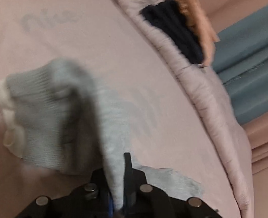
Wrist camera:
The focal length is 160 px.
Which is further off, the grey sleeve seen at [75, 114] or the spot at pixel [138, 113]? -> spot at pixel [138, 113]
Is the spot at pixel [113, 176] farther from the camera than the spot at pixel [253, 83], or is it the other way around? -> spot at pixel [253, 83]
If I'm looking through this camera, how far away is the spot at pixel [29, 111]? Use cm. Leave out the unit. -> 10.9
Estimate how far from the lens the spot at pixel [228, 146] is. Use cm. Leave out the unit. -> 52.0
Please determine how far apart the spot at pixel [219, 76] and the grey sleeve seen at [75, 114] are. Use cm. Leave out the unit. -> 128.4
